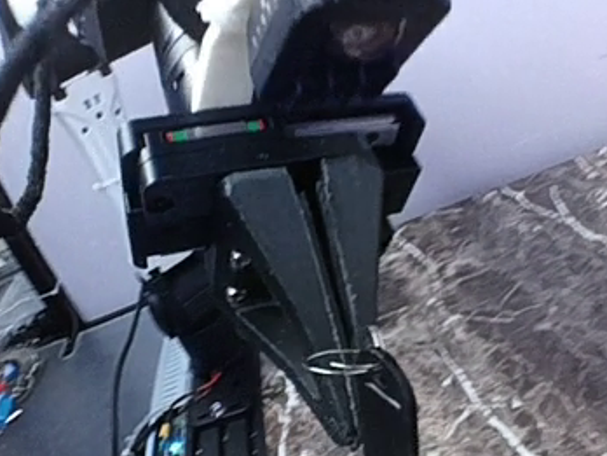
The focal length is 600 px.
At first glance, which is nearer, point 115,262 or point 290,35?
point 290,35

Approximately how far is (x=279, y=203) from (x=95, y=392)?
2.022 ft

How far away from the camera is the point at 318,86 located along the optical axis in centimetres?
14.1

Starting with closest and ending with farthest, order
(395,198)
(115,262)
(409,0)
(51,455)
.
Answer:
1. (409,0)
2. (395,198)
3. (51,455)
4. (115,262)

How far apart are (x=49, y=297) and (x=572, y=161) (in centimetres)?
76.4

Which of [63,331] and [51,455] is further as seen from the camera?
[63,331]

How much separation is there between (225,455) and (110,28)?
40.8cm

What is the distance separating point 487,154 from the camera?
80.6cm

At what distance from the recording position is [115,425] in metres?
0.618

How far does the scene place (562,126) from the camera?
31.57 inches

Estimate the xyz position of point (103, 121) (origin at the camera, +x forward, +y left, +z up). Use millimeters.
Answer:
(512, 179, 96)

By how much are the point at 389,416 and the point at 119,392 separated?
60.2 centimetres

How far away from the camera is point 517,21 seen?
73.8 centimetres

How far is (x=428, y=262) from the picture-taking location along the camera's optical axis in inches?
26.89

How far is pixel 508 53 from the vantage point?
75.4 centimetres

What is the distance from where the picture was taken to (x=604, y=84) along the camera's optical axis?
0.785 meters

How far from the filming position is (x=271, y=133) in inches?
7.04

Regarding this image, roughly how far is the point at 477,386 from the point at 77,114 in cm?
42.3

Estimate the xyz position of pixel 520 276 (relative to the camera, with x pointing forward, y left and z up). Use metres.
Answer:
(0.596, -0.227, -0.050)

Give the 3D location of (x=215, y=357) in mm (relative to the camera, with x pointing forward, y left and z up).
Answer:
(621, 94, -136)

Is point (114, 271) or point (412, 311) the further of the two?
point (114, 271)

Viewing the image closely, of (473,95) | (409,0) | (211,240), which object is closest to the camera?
(409,0)

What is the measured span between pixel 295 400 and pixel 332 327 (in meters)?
0.426
